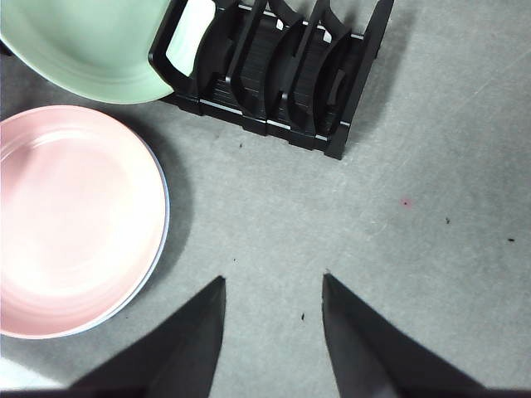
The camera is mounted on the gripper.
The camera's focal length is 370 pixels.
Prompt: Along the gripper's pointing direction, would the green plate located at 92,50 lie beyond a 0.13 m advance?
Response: yes

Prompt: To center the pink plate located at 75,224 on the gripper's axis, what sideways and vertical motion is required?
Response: 0.183 m left, 0.077 m down

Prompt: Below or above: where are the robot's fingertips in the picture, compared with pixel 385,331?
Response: above

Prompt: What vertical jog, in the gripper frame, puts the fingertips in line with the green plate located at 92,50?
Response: 0.074 m up

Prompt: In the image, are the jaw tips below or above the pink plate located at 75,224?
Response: below

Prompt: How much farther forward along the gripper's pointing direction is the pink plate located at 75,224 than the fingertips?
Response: 0.212 m

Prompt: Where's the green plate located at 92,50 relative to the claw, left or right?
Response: left

